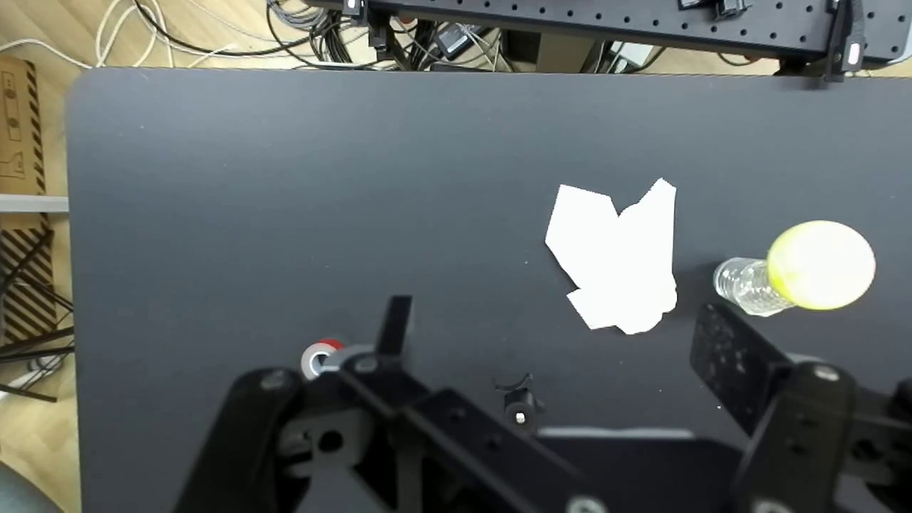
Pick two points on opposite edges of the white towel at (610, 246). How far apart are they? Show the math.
Physical span ≈ 14.9 cm
Endpoints: (610, 198), (611, 327)
Span in the image = √((611 − 610)² + (327 − 198)²) = 129 px
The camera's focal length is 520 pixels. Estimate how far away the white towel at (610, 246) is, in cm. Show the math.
Distance = focal length × physical span ÷ span in the image = 520 × 14.9 ÷ 129 = 60.1 cm
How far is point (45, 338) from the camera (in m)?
1.350
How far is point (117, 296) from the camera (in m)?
0.670
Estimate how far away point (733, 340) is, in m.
0.138
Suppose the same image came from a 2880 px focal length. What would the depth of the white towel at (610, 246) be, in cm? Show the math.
Distance = focal length × physical span ÷ span in the image = 2880 × 14.9 ÷ 129 = 332.7 cm
